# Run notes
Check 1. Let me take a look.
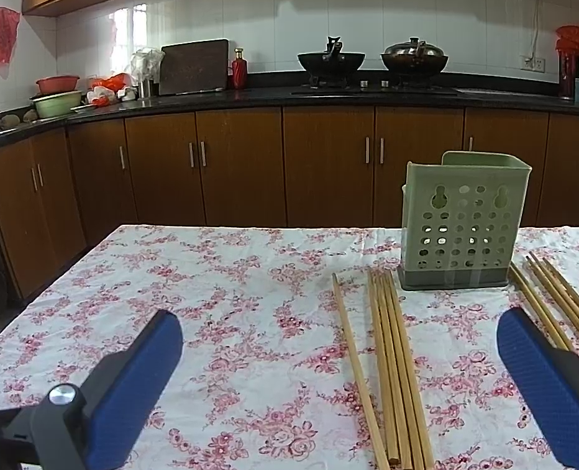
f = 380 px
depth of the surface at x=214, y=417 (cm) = 26.2
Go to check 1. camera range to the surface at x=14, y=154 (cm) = 135.0
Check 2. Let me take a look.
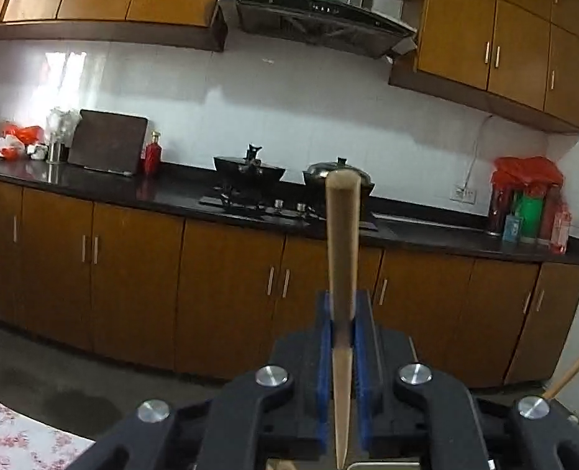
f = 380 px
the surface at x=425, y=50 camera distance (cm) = 148.3
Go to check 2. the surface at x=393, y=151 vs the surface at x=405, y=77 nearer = surface at x=405, y=77
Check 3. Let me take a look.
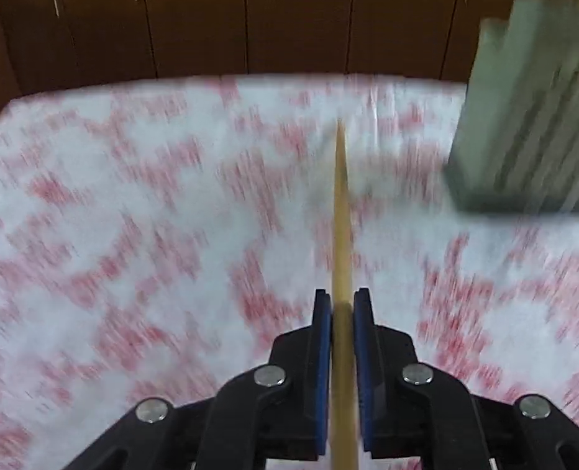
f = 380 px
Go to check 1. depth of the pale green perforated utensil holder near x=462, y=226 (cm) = 37.0
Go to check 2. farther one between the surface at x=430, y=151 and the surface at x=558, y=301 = surface at x=430, y=151
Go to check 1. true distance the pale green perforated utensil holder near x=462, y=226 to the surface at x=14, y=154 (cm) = 175.7
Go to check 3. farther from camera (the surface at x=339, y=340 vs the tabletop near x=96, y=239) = tabletop near x=96, y=239
